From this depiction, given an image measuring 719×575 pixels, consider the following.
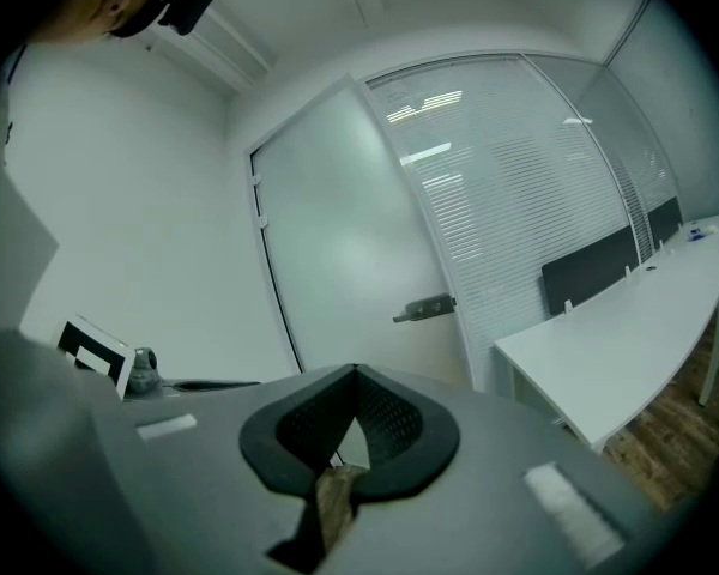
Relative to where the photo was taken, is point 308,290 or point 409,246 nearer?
point 409,246

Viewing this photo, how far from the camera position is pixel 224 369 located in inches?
30.42

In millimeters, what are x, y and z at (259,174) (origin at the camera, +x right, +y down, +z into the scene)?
(-654, -737, 966)

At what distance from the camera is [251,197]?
0.97m

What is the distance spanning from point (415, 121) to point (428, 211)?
1.642ft

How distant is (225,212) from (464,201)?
141.7 centimetres

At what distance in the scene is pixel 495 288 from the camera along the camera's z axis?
666mm

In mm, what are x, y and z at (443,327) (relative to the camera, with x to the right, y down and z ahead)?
(366, 176, 742)

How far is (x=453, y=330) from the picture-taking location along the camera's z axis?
73.1cm

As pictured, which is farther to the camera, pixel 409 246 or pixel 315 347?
pixel 315 347

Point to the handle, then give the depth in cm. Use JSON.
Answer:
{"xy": [426, 310], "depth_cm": 74.4}

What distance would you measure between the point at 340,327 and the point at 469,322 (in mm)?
580

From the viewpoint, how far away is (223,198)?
1.00 m

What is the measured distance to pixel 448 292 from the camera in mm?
720

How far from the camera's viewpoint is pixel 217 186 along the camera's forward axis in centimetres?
96.8

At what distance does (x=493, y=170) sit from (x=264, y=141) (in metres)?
1.37

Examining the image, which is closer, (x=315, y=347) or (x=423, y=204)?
(x=423, y=204)

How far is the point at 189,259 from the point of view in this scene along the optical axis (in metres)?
0.75
